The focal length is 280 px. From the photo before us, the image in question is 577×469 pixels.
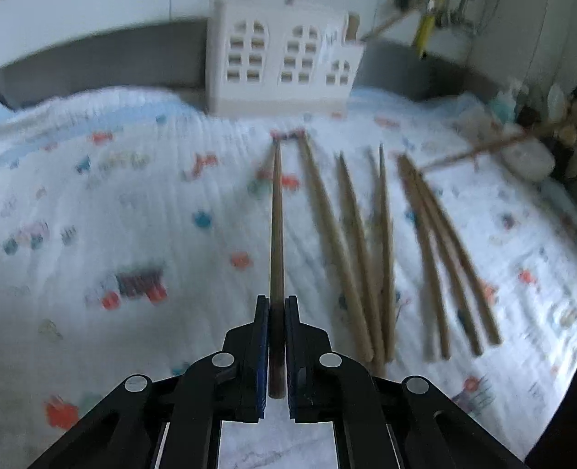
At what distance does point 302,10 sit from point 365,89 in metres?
0.25

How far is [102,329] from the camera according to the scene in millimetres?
128

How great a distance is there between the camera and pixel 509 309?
18.2 centimetres

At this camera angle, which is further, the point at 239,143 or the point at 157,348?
the point at 239,143

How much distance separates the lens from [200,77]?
0.33 metres

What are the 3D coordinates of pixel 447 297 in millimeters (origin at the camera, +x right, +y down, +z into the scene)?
(117, 47, 182)

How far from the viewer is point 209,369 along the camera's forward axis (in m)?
0.07

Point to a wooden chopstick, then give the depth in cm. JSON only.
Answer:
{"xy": [276, 220], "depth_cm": 17.1}

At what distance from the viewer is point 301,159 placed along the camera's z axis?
0.26 m

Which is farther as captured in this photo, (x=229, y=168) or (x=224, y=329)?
(x=229, y=168)

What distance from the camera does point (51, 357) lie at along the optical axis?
107 mm

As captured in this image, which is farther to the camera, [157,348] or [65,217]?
[65,217]

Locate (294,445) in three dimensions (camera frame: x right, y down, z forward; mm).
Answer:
(4, 103, 109)

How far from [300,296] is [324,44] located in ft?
0.90

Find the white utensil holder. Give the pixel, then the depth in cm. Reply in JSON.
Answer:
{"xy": [275, 65], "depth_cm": 27.2}

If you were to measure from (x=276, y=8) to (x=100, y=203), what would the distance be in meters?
0.25

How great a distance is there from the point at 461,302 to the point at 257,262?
0.15m

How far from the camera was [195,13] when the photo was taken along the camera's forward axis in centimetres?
27.6

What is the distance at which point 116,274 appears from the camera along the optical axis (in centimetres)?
15.3
